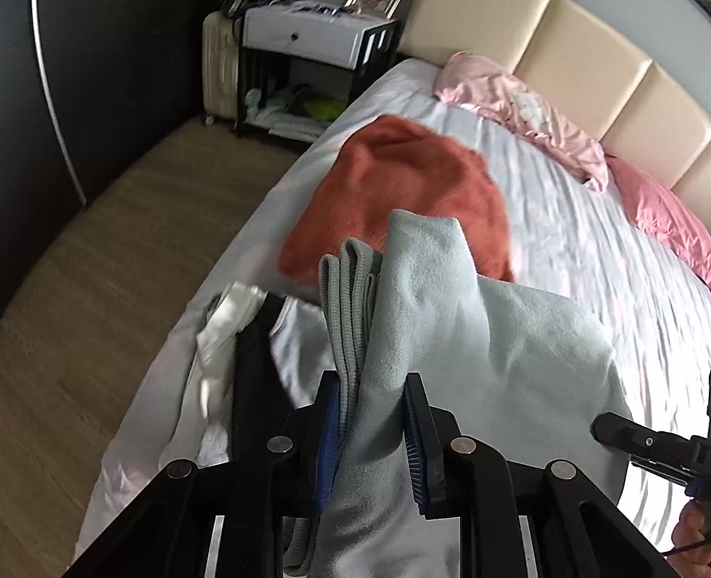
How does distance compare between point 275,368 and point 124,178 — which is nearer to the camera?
point 275,368

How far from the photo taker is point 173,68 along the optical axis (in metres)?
1.059

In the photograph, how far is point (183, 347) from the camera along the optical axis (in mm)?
341

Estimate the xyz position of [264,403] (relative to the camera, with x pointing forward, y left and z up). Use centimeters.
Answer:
(26.1, 7.7, -9.5)

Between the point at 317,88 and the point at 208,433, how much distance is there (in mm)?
1619

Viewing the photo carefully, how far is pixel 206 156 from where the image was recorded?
125.9 cm

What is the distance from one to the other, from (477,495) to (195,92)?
1.792 m

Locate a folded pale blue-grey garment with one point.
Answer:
(506, 361)

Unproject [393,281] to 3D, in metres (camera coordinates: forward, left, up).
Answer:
(0.120, -0.014, 0.003)

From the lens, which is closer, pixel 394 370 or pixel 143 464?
pixel 394 370

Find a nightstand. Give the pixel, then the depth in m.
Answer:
[310, 45], 0.933 m

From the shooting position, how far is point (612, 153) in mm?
1048

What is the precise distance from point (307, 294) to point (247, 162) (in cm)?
112.2

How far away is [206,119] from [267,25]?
2.040 ft

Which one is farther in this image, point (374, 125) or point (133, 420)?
point (374, 125)

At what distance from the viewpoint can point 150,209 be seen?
1.057m

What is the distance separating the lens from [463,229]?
345 mm

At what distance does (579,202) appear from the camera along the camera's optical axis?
0.768m

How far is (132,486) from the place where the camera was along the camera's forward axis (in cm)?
24.8
